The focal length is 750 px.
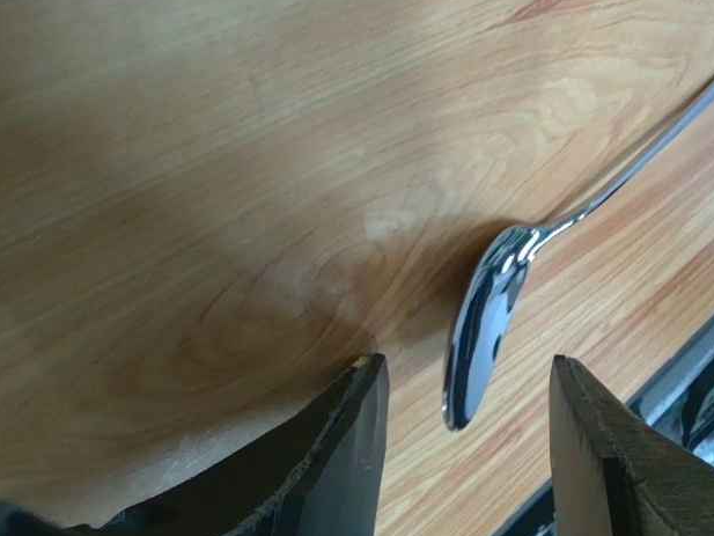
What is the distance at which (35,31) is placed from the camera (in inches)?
3.12

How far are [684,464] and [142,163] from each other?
0.075 meters

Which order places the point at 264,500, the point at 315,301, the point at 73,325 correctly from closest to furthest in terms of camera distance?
the point at 264,500 → the point at 73,325 → the point at 315,301

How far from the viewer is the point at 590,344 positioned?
0.239 metres

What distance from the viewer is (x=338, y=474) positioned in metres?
0.095

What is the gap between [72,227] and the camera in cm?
9.3

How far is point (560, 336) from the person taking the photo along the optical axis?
0.712 ft

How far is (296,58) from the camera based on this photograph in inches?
4.00

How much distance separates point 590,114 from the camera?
16.2 centimetres

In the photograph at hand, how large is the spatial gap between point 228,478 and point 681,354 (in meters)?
0.311

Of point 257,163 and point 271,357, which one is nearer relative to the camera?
point 257,163

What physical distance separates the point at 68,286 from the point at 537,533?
0.263 m

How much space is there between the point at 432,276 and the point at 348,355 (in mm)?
23

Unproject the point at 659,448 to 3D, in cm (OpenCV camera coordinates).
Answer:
(3.9, 2.3, 9.2)

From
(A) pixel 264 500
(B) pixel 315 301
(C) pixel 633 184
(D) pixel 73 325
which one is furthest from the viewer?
(C) pixel 633 184

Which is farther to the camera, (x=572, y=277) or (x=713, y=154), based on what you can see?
(x=713, y=154)

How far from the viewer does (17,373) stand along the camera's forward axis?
3.87 inches

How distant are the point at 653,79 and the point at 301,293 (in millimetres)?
106

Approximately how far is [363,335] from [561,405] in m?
0.041

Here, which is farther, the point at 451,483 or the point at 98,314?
the point at 451,483

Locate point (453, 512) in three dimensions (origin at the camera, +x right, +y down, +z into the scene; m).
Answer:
(0.030, 0.075, 0.228)

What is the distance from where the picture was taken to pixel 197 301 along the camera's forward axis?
112mm

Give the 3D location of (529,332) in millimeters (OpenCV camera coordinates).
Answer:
(47, 18, 199)
